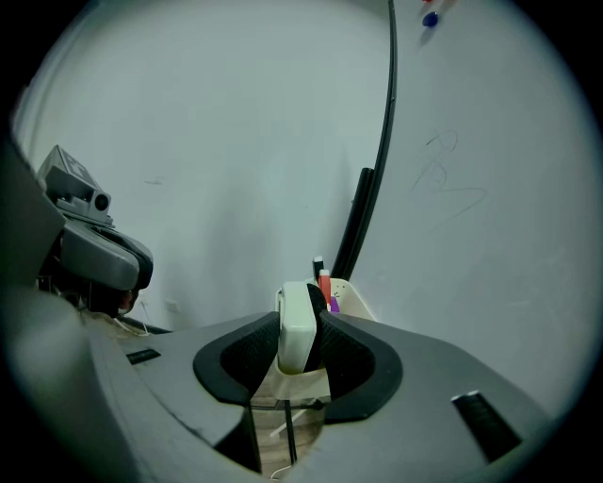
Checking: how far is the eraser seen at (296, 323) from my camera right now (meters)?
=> Approximately 0.095 meters.
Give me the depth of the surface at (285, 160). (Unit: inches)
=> 21.4 inches or so.
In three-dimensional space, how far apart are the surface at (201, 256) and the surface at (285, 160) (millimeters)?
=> It's about 576 millimeters.
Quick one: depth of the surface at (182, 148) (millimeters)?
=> Somewhere near 432 millimeters.
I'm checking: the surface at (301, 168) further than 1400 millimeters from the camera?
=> No.
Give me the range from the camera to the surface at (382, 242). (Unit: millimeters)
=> The depth is 149 millimeters.
